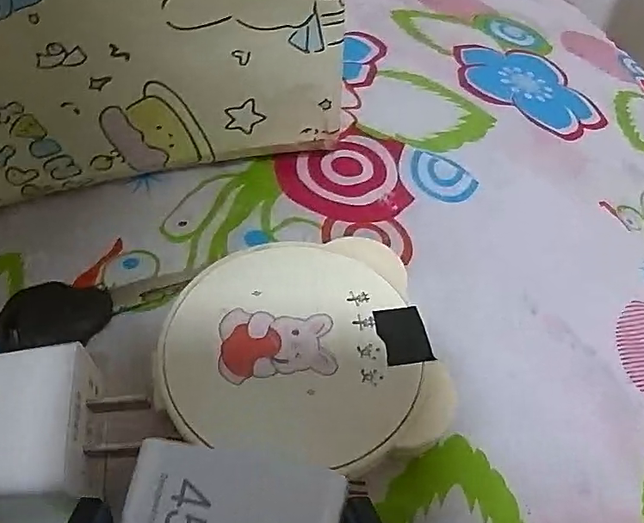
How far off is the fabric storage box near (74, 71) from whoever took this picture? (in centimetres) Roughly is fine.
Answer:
15 centimetres.
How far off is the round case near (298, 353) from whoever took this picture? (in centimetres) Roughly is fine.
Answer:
14 centimetres.
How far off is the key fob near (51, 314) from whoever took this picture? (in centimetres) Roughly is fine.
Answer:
15 centimetres.
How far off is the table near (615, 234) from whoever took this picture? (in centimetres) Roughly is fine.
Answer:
19 centimetres.
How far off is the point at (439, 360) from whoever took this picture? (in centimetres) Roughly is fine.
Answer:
14 centimetres.
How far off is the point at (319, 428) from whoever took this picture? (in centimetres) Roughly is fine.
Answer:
13 centimetres.
